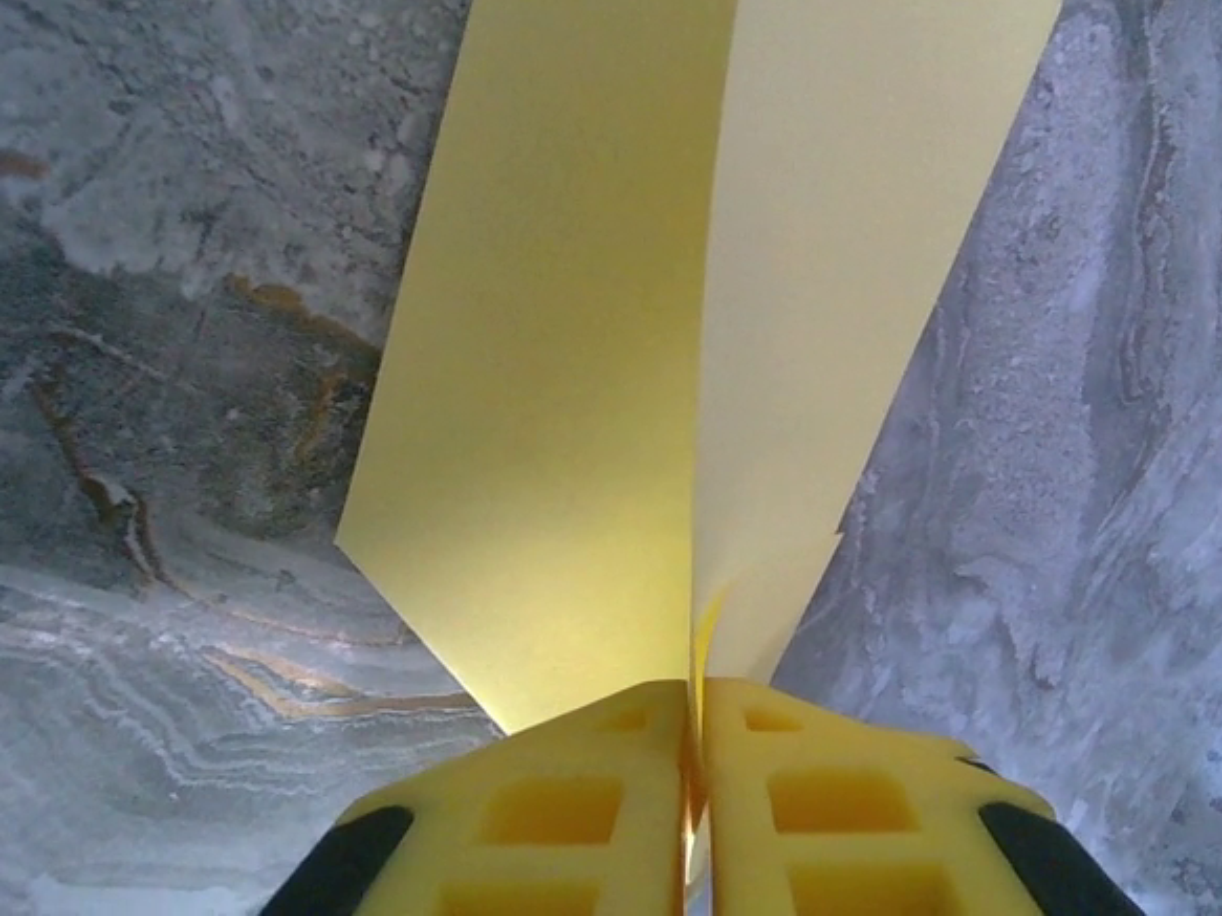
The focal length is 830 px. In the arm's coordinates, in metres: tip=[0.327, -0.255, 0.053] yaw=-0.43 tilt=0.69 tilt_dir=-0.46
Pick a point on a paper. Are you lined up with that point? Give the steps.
Paper: at (724, 128)
Where the gripper would land if it went straight down: (552, 591)
Offset right in the image ≈ 0.031 m
Offset up in the image ≈ 0.058 m
Image right, in the arm's axes = (cos(yaw), sin(yaw)) = (cos(-0.43), sin(-0.43)) = (0.909, -0.417)
Image up, in the arm's axes = (-sin(yaw), cos(yaw)) = (0.417, 0.909)
Move = offset right × image right + offset up × image up = 0.031 × (0.909, -0.417) + 0.058 × (0.417, 0.909) = (0.052, 0.040) m
Goal = tip + move = (0.327, -0.255) + (0.052, 0.040) = (0.379, -0.215) m
Distance to move = √(0.052² + 0.040²) = 0.066 m
Lined up (within 0.02 m)? 0.066 ≥ 0.02, so no
